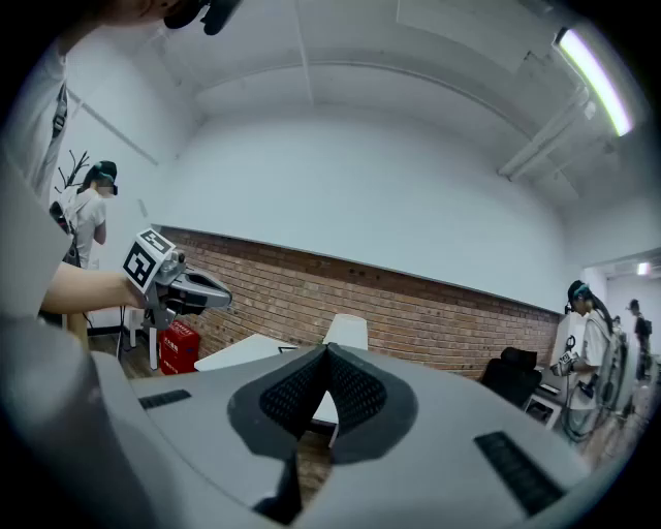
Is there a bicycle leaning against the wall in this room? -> No, there is no bicycle in view.
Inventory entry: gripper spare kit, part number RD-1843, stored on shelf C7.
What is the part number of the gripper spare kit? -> RD-1843
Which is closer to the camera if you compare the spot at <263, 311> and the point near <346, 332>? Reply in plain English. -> The point near <346, 332>.
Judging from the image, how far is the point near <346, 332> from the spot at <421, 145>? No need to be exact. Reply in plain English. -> approx 1592 millimeters
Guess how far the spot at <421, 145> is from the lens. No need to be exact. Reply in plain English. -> It's about 1062 millimeters away.
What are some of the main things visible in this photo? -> Gripper, people, brick wall, white chair, ceiling light
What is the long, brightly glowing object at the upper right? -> A ceiling light
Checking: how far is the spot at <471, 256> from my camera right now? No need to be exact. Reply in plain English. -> About 918 millimeters from the camera.
